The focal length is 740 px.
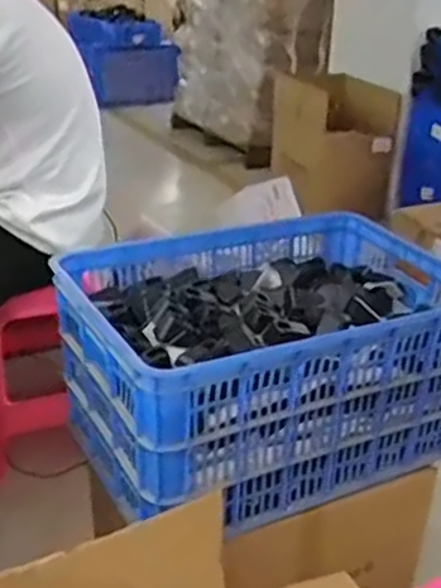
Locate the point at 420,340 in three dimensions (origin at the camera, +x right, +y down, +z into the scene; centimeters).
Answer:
(28.5, 6.5, 103.3)

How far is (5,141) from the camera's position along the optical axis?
144.4 centimetres

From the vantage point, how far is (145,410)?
88.7 centimetres

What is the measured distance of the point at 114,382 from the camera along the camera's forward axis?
3.234 feet

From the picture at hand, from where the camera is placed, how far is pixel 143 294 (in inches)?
43.55

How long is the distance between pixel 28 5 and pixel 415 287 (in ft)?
2.78

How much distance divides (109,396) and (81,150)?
69.3 centimetres

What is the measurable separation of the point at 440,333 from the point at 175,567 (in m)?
0.50

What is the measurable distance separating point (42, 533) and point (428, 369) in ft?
3.23

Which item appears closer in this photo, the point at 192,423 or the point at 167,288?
the point at 192,423

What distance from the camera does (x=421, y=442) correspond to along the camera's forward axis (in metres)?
1.12

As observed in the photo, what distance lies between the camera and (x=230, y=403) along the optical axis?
3.035 ft

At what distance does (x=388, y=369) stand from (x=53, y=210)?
80.2 cm

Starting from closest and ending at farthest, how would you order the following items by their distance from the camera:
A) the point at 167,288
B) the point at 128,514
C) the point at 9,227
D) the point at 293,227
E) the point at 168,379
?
the point at 168,379
the point at 128,514
the point at 167,288
the point at 293,227
the point at 9,227

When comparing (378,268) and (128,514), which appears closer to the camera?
(128,514)

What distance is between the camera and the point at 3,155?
4.784 feet

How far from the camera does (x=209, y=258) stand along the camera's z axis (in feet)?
4.00

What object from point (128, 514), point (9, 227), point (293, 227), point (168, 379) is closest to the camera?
point (168, 379)

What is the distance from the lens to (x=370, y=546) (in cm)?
158.3

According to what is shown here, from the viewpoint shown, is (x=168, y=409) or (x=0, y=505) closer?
(x=168, y=409)

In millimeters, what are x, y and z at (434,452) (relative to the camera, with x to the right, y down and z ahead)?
(343, 254, 1149)

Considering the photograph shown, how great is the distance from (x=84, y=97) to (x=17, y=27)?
0.652 feet

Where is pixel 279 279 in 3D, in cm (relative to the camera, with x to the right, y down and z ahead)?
(9.8, -2.3, 121.9)
